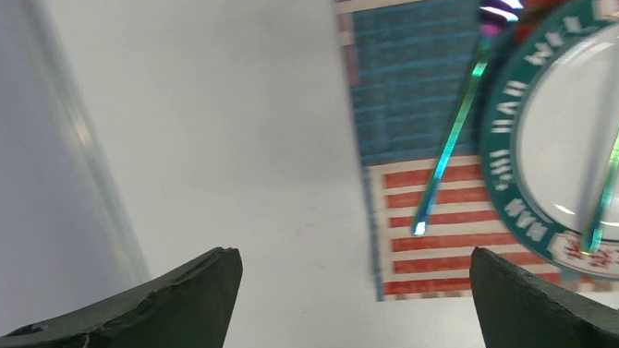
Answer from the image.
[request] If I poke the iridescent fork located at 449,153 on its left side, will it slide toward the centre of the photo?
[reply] no
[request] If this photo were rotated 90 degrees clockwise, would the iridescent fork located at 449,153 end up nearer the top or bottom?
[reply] bottom
